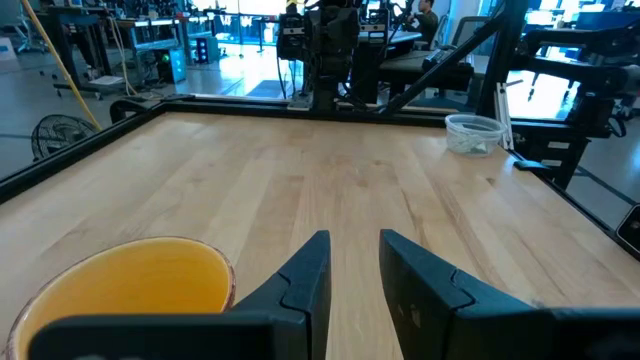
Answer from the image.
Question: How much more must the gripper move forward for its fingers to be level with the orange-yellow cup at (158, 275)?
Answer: approximately 0.051 m

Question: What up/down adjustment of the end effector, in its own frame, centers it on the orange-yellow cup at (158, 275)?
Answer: down 0.052 m

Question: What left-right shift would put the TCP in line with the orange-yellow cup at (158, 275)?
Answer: left 0.100 m

